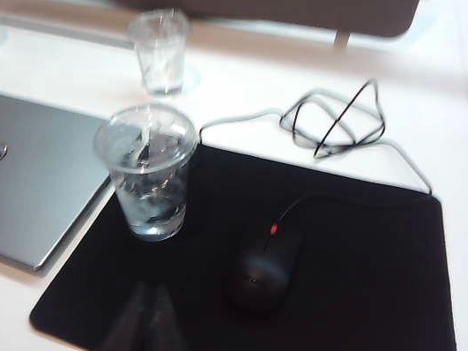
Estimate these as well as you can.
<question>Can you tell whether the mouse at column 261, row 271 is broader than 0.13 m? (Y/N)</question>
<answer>N</answer>
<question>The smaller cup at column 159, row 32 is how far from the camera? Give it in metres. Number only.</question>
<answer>0.575</answer>
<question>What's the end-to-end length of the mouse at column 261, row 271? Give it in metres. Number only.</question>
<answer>0.092</answer>
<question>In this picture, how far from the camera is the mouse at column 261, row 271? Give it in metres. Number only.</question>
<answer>0.369</answer>
